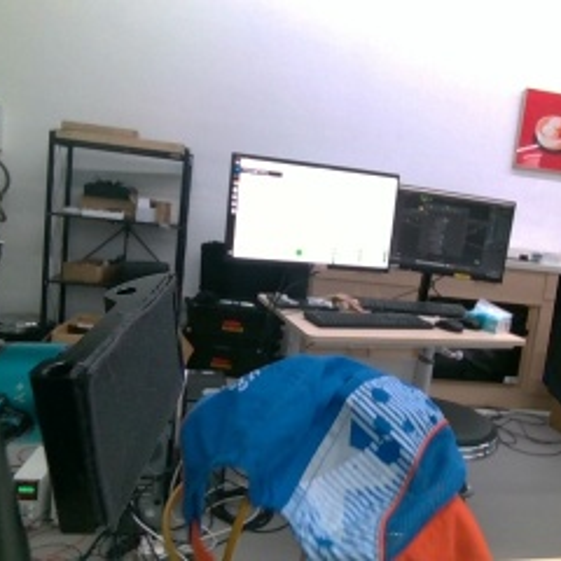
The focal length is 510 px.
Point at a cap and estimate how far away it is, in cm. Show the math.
Pixel: (335, 466)
Edges: (183, 458), (461, 458)
Size in pixels = 461 - 183 = 278 px
Physical size ≈ 14.0 cm
Distance = focal length · physical size / size in pixels = 510 · 14.0 / 278 = 25.7 cm
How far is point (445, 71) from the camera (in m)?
3.172
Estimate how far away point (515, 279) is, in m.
2.786
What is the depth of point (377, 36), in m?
3.083
